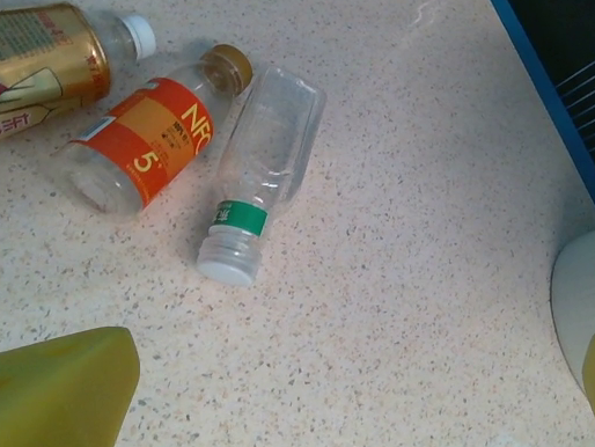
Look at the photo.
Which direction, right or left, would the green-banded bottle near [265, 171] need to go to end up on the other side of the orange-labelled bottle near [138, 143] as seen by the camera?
left
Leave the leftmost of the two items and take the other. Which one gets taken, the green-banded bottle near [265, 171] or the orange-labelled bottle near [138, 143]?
the green-banded bottle
